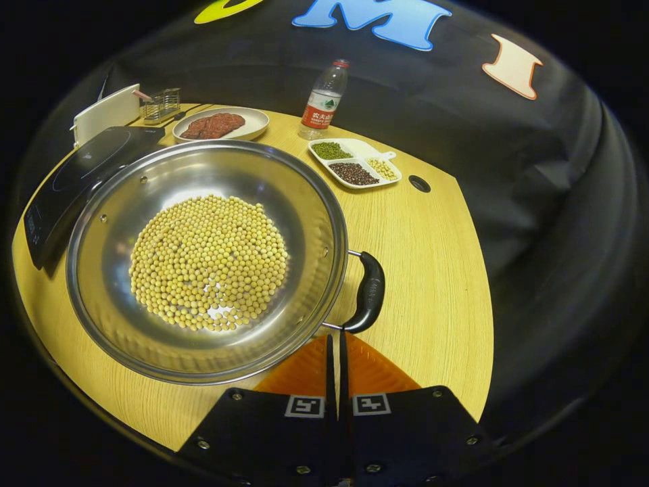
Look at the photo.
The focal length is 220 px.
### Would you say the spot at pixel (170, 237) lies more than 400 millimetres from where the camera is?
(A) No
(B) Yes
A

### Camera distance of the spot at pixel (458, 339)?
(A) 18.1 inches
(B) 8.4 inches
B

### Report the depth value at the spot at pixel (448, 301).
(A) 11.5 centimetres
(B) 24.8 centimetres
B

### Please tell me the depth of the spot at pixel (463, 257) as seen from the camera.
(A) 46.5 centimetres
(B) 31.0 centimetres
B

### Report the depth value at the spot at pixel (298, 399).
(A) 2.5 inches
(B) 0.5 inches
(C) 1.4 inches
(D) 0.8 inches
A

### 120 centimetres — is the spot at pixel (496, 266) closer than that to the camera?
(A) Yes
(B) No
A

